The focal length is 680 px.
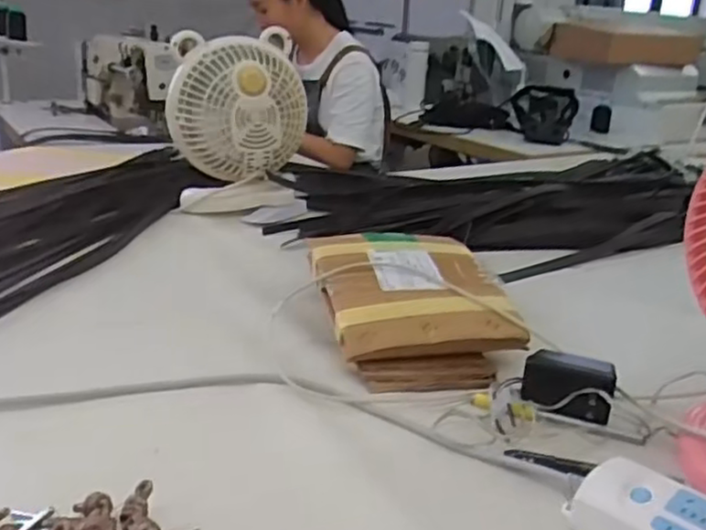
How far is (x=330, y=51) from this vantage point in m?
1.776

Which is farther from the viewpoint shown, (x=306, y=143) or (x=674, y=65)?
(x=674, y=65)

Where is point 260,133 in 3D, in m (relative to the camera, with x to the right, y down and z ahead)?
(-0.141, -0.200, 1.037)

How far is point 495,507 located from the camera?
0.485 meters

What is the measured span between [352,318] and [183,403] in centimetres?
17.9

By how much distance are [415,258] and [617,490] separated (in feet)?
1.110

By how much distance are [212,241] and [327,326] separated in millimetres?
354

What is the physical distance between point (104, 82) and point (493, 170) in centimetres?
110.4

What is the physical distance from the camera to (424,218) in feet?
3.325

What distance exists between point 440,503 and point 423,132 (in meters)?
1.567

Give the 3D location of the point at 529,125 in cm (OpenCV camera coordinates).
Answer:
(47.5, -37.7, 184.2)

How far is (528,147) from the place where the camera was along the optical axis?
187.7 centimetres

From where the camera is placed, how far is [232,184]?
3.555ft

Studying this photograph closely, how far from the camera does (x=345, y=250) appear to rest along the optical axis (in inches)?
30.38

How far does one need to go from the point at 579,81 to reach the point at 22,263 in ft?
6.270

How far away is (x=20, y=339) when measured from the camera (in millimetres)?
689

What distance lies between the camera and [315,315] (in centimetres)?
70.2

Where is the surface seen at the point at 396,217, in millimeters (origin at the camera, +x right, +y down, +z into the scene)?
(65, -71, 1029)

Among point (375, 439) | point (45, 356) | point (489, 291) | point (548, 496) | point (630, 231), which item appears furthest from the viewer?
point (630, 231)

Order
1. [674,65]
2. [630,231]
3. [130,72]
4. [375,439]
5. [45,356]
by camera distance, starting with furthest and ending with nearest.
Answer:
[674,65] → [130,72] → [630,231] → [45,356] → [375,439]

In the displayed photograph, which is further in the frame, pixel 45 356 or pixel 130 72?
pixel 130 72

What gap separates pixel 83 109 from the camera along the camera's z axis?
6.518 ft

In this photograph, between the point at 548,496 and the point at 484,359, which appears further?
the point at 484,359
